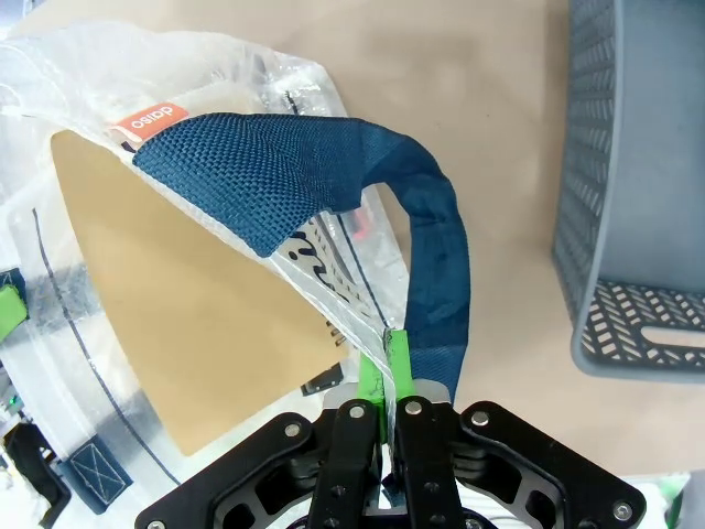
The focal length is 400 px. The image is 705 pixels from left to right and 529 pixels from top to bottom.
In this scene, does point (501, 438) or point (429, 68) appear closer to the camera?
point (501, 438)

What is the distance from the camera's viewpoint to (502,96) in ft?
0.860

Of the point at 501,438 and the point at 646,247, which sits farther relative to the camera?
the point at 646,247

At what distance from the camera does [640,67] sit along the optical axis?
21.7 cm

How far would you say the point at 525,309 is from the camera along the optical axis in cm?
31.0

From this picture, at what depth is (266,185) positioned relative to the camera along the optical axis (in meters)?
0.117

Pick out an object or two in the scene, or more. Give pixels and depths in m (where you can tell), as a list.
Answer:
- strap handle (321,165): 0.141 m
- brown packet (188,299)

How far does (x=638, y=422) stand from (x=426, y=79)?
0.364 meters

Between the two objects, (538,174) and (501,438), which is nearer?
(501,438)

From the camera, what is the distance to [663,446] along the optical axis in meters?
0.290

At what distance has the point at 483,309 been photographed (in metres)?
0.322

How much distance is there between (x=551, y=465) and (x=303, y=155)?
0.120 metres

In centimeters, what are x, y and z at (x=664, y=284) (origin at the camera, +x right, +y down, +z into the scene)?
(26.1, 0.7, 25.7)

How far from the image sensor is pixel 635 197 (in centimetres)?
25.0

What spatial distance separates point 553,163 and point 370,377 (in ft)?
0.773

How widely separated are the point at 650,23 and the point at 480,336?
1.003ft

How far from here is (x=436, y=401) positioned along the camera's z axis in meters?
0.112

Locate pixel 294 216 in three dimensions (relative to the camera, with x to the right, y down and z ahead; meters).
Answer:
(-0.016, -0.019, 0.122)
